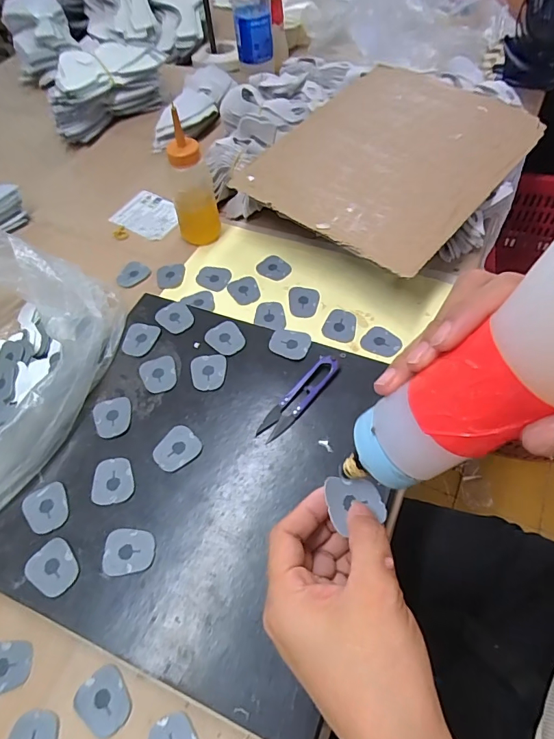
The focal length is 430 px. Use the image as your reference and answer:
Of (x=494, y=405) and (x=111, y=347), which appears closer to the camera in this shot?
(x=494, y=405)

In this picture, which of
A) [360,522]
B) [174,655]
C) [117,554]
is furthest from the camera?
[117,554]

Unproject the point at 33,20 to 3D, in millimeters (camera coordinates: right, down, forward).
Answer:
(-435, -621, 798)

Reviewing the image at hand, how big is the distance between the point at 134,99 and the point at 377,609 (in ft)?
2.66

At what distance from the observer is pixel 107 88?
68.9 cm

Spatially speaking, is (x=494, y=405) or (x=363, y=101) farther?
(x=363, y=101)

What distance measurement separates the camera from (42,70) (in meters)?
0.79

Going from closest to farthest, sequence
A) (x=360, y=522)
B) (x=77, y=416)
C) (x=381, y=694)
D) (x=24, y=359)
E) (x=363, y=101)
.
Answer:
(x=381, y=694) → (x=360, y=522) → (x=77, y=416) → (x=24, y=359) → (x=363, y=101)

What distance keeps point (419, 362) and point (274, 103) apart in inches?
22.20

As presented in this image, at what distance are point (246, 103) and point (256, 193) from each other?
0.23 meters

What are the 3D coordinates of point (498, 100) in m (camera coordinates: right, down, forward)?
(0.282, -0.341, 0.568)

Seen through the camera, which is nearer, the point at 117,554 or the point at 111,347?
the point at 117,554

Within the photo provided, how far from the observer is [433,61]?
28.84 inches

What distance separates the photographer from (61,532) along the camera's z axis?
33.6 cm

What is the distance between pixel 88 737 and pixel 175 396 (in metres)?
0.25

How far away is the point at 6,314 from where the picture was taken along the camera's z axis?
19.59 inches

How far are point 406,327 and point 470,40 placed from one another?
572 millimetres

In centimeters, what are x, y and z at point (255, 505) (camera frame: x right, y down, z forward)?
(-1.7, 10.8, 34.1)

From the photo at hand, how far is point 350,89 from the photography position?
0.59 metres

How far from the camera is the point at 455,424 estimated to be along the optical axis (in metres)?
0.18

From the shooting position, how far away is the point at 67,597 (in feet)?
1.02

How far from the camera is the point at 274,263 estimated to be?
20.34 inches

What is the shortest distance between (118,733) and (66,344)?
0.987ft
